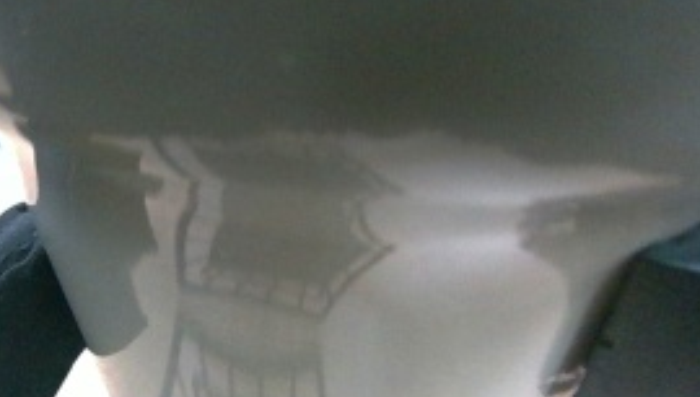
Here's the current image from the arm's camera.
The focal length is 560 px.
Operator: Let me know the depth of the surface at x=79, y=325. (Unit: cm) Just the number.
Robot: 7.8
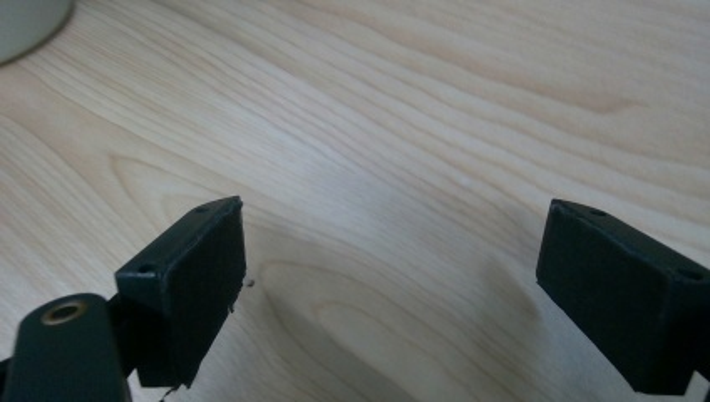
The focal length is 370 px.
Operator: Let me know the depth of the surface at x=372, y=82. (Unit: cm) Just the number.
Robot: 15.0
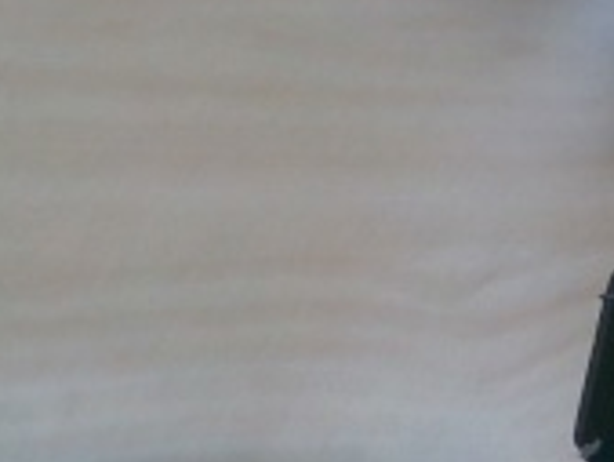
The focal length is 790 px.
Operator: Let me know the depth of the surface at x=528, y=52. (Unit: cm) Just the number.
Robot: 29.1
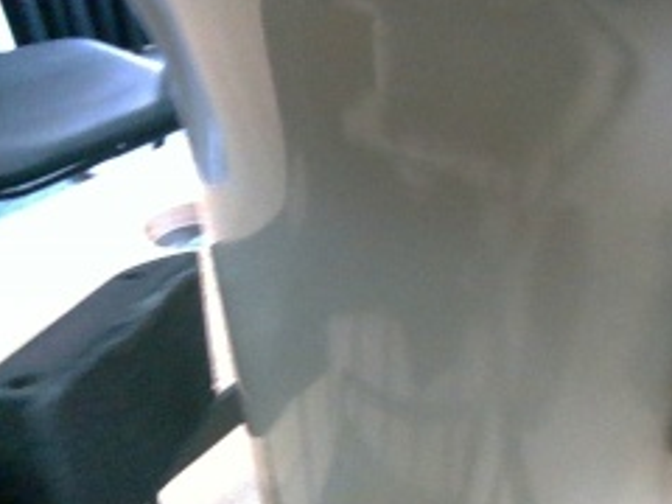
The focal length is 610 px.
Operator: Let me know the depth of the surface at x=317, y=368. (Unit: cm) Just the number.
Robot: 6.8
